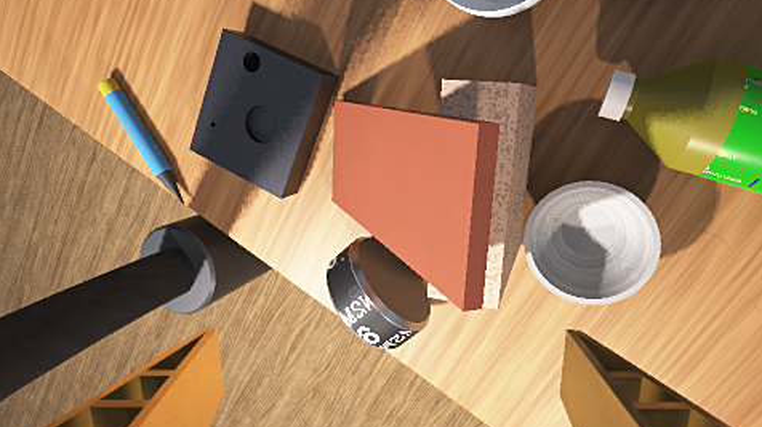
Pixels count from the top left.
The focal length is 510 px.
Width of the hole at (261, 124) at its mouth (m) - 0.032 metres
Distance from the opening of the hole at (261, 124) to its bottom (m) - 0.007 metres
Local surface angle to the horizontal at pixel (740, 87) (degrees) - 35 degrees
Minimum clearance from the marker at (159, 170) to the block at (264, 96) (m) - 0.046 metres
